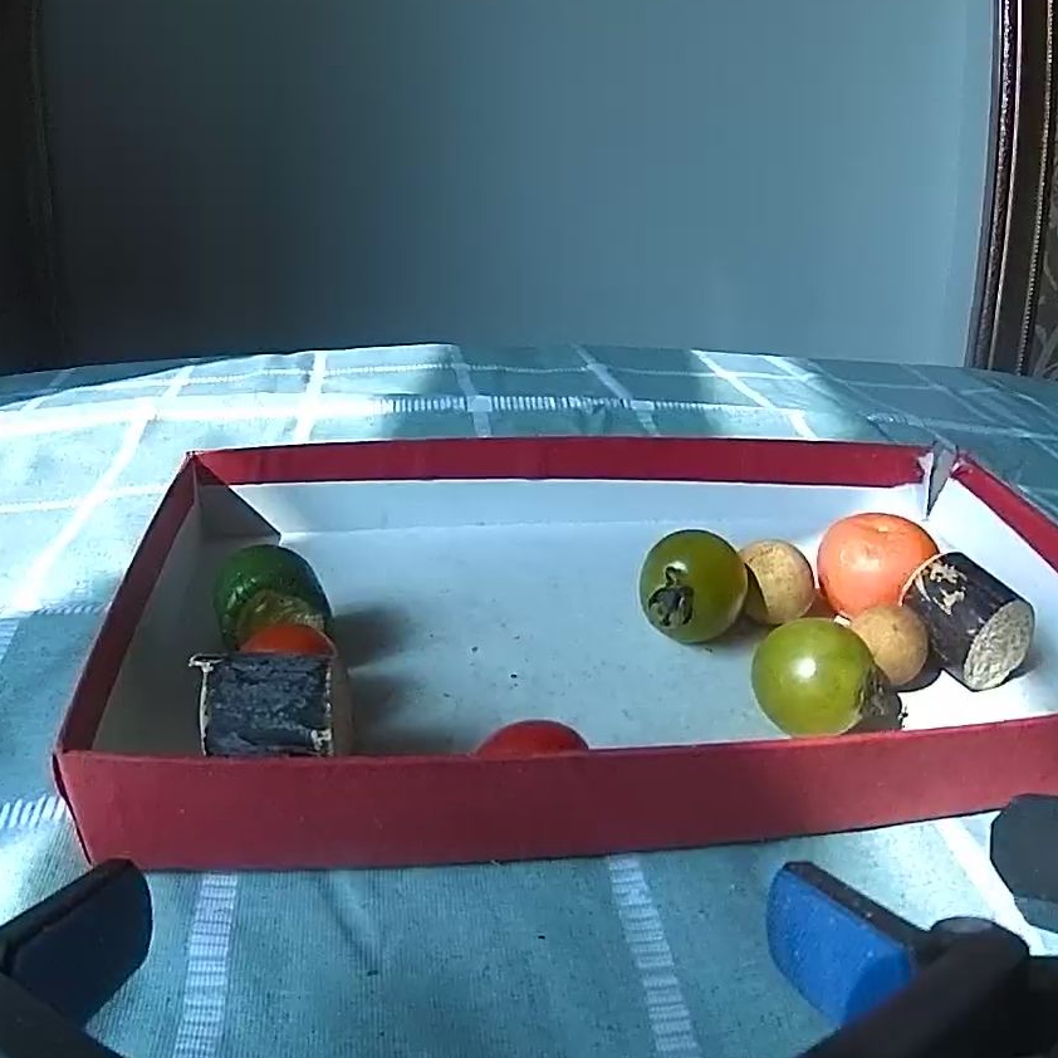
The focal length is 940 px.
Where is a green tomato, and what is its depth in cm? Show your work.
Position in the image: (691, 578)
Opposite edges: (679, 639), (705, 532)
Span in the image = sqrt((705 - 679)**2 + (639 - 532)**2) = 110 px
Physical span ~ 3.3 cm
Distance = focal length * physical span / span in the image = 940 * 3.3 / 110 = 28.2 cm
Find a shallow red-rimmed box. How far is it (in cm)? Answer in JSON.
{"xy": [475, 567], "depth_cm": 32.6}
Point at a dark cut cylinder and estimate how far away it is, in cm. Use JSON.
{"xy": [978, 623], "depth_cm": 25.1}
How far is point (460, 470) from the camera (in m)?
0.351
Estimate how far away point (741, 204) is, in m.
1.010
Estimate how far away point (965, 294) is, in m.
0.947
